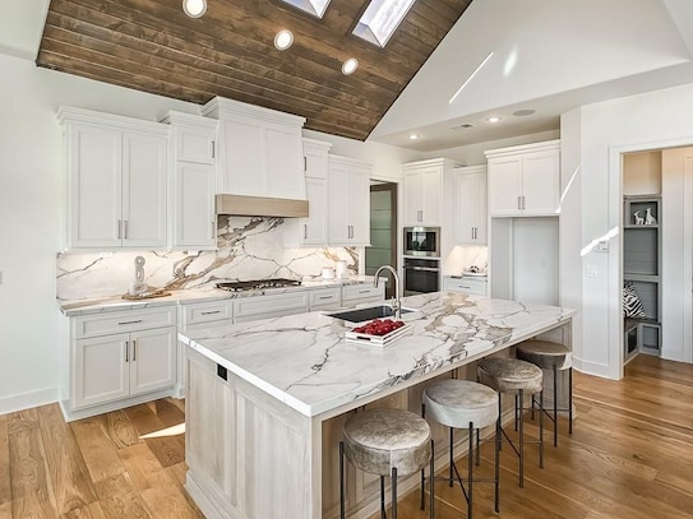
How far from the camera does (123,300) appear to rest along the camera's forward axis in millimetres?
3589

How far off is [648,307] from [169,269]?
563 centimetres

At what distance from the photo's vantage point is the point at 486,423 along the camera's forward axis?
2.12m

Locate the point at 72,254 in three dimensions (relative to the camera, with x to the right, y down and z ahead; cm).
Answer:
(-241, -5, 364)

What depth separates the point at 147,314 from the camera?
3.53 m

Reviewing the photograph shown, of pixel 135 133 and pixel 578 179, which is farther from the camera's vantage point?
pixel 578 179

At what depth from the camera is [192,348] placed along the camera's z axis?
89.8 inches

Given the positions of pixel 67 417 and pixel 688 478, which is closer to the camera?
pixel 688 478

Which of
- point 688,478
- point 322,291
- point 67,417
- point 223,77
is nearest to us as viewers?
point 688,478

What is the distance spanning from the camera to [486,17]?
4.22 m

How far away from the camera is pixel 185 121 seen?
12.6 ft

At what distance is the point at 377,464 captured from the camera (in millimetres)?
1715

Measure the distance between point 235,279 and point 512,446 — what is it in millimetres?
3211

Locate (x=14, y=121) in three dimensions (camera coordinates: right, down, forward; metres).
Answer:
(-2.70, -1.12, 3.33)

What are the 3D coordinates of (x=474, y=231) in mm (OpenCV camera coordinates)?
(1781, -397, 5761)

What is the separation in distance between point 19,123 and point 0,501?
2.77m

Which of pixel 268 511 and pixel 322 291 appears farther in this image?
pixel 322 291

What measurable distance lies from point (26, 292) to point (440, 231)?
4.71 metres

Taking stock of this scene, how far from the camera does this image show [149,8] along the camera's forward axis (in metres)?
3.18

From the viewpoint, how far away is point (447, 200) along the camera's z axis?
19.2 ft

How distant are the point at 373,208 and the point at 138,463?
5.07m

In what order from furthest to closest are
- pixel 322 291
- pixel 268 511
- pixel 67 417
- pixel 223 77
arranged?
pixel 322 291 → pixel 223 77 → pixel 67 417 → pixel 268 511

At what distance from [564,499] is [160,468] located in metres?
2.38
